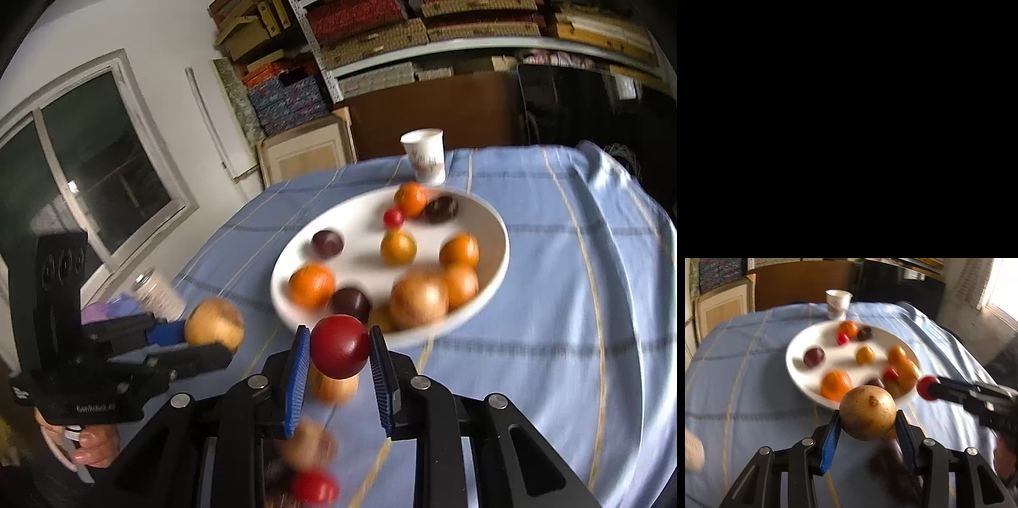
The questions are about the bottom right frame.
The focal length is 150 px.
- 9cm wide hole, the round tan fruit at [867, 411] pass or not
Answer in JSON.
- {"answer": true}
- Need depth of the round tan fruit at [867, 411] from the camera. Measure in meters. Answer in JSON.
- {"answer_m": 0.099}
